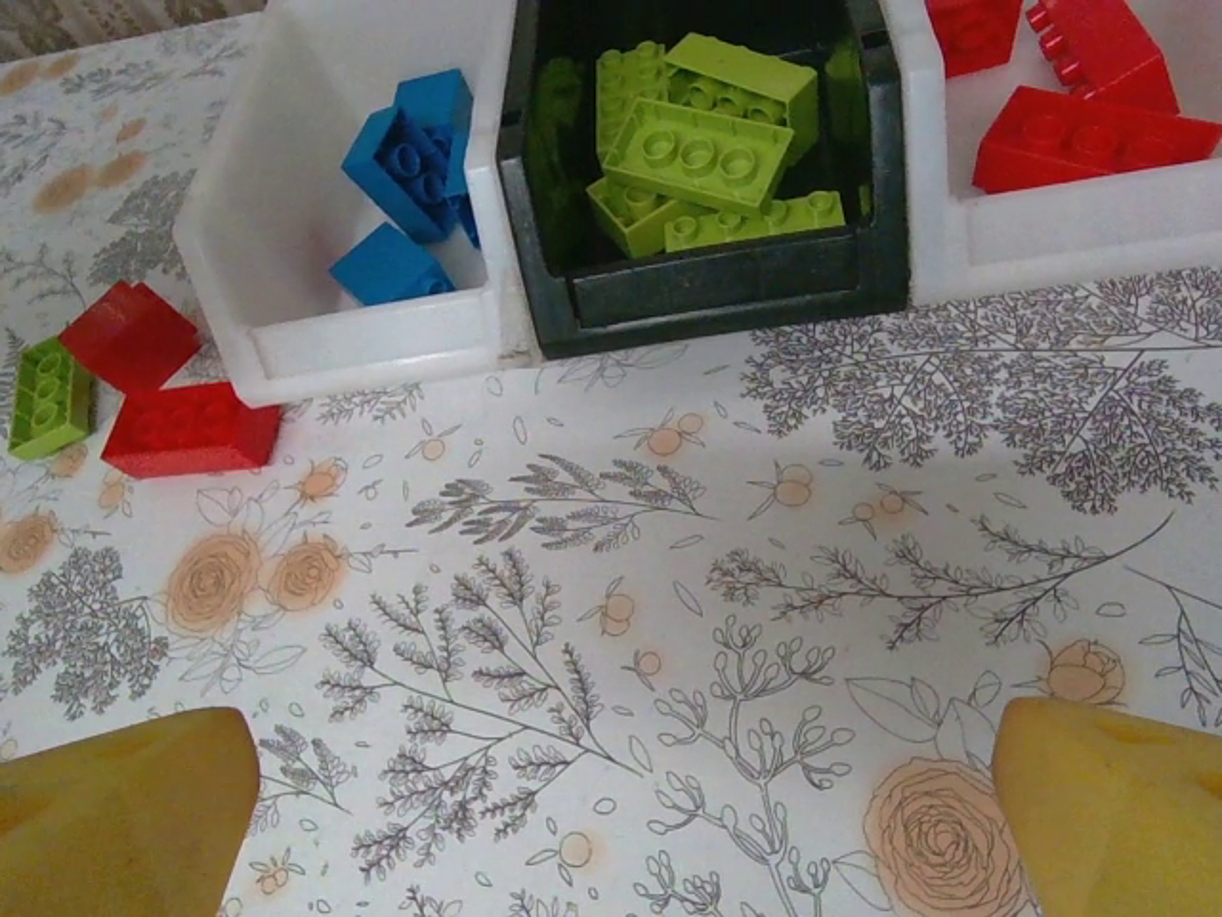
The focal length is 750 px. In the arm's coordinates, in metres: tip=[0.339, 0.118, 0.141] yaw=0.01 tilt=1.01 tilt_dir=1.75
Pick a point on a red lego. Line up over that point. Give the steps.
Red lego: at (172, 430)
Where the gripper would land: (746, 828)
Offset right in the picture ≈ -0.209 m
Offset up in the picture ≈ 0.147 m
Picture right, in the arm's axes = (cos(yaw), sin(yaw)) = (cos(0.01), sin(0.01)) = (1.000, 0.010)
Picture up, in the arm's axes = (-sin(yaw), cos(yaw)) = (-0.010, 1.000)
Move = offset right × picture right + offset up × picture up = -0.209 × (1.000, 0.010) + 0.147 × (-0.010, 1.000) = (-0.210, 0.145) m
New position = tip + move = (0.339, 0.118) + (-0.210, 0.145) = (0.129, 0.263) m
Length of the move = √((-0.210)² + 0.145²) = 0.255 m
Lined up before the move (within 0.02 m)? 0.255 ≥ 0.02, so no
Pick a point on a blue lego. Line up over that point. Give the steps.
Blue lego: at (396, 163)
Where the gripper would land: (746, 828)
Offset right in the picture ≈ -0.111 m
Offset up in the picture ≈ 0.244 m
Picture right, in the arm's axes = (cos(yaw), sin(yaw)) = (cos(0.01), sin(0.01)) = (1.000, 0.010)
Picture up, in the arm's axes = (-sin(yaw), cos(yaw)) = (-0.010, 1.000)
Move = offset right × picture right + offset up × picture up = -0.111 × (1.000, 0.010) + 0.244 × (-0.010, 1.000) = (-0.113, 0.243) m
New position = tip + move = (0.339, 0.118) + (-0.113, 0.243) = (0.226, 0.361) m
Length of the move = √((-0.113)² + 0.243²) = 0.268 m
Lined up before the move (within 0.02 m)? 0.268 ≥ 0.02, so no
